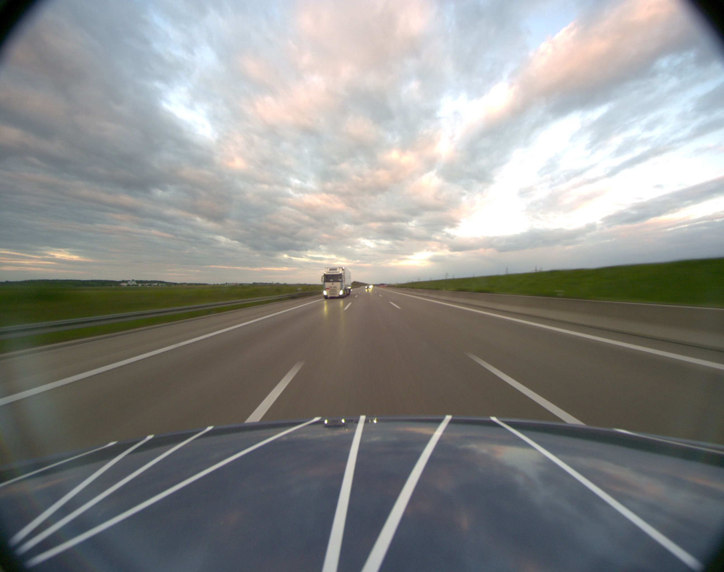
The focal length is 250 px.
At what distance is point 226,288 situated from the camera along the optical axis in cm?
2184

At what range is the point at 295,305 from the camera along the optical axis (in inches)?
881

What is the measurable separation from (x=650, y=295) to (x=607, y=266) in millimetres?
12629

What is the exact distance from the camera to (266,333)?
30.4 feet

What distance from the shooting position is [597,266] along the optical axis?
38.0m

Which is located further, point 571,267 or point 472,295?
point 571,267

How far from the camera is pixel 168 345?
769 centimetres

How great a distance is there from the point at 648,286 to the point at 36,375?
4229cm

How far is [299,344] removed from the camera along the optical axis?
7.38m

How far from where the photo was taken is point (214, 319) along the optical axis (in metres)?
13.9

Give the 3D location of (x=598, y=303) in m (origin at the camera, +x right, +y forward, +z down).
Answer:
(8.50, 9.19, 0.53)

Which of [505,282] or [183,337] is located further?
[505,282]

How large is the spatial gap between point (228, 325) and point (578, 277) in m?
46.5

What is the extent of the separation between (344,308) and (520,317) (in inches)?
439

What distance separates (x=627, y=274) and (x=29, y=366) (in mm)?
47469

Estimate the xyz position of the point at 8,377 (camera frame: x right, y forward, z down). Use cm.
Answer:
(-719, 514, 179)

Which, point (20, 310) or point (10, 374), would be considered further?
point (20, 310)

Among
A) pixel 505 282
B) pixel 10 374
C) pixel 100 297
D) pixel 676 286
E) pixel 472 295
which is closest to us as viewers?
pixel 10 374

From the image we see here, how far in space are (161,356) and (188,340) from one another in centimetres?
206

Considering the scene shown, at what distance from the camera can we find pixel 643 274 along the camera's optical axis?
28.9 m

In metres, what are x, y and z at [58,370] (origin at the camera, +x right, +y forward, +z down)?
(-6.63, 5.53, 1.78)

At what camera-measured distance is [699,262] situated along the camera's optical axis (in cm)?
2551

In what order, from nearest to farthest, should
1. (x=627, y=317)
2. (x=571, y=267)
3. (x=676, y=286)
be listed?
(x=627, y=317)
(x=676, y=286)
(x=571, y=267)
